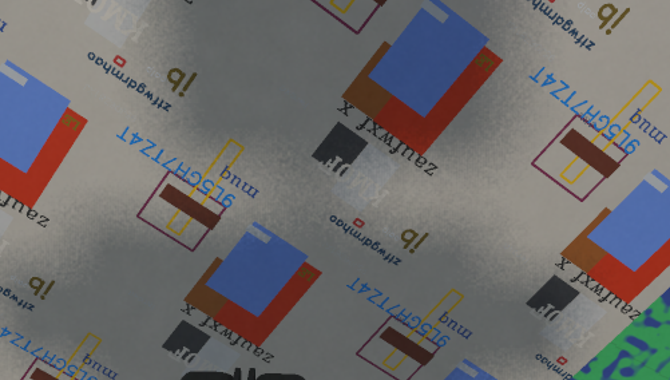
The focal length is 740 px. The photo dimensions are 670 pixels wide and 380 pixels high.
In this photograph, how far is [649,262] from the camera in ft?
0.547

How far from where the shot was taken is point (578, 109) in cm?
15.2

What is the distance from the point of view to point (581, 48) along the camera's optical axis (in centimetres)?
14.7

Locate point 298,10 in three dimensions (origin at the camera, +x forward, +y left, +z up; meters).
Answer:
(0.144, 0.007, 0.035)

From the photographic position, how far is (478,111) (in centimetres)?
15.2

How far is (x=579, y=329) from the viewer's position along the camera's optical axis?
17.4 cm

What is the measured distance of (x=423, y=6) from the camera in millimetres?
143

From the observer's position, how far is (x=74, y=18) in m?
0.144

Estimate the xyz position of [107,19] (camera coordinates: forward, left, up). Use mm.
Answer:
(144, 45, 34)

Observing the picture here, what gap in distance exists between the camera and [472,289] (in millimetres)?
169

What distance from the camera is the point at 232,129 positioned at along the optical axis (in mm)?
153
